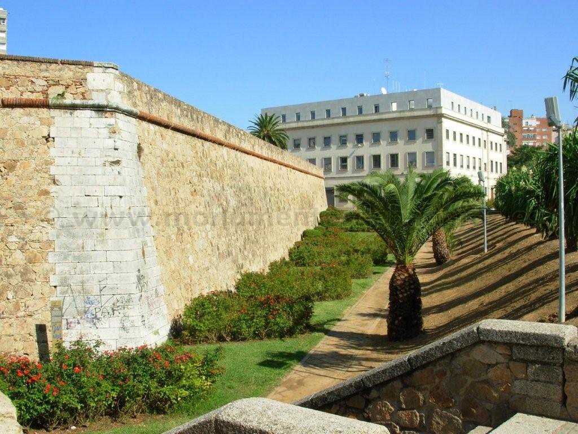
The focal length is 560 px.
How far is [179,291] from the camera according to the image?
39.6ft

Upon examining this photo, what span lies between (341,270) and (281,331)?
6.58m

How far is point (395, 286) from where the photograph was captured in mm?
12008

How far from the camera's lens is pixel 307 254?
22469 millimetres

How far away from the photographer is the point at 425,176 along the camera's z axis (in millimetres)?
14227

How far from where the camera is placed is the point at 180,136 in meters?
13.4

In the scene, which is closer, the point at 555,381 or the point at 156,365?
the point at 555,381

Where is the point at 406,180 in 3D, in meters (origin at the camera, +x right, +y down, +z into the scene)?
(2.61, -0.81, 12.47)

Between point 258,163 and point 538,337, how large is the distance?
16.8 m

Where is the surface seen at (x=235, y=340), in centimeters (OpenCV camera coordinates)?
(-113, 262, 1191)

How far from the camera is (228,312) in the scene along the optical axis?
1202 centimetres

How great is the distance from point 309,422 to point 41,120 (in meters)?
8.39

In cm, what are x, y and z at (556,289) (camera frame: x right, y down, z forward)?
(516, 140, 1077)

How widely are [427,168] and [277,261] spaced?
32.4 meters

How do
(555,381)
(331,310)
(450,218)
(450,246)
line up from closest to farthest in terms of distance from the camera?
(555,381) → (450,218) → (331,310) → (450,246)

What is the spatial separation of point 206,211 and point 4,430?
961cm

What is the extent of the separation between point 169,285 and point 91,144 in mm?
3348

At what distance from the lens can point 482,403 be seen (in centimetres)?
492

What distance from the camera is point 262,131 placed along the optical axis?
153ft

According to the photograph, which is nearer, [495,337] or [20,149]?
[495,337]

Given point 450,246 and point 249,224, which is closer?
point 249,224

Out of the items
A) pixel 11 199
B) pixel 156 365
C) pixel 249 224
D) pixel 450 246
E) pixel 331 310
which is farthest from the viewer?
pixel 450 246

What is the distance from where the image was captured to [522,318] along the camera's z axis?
31.6ft
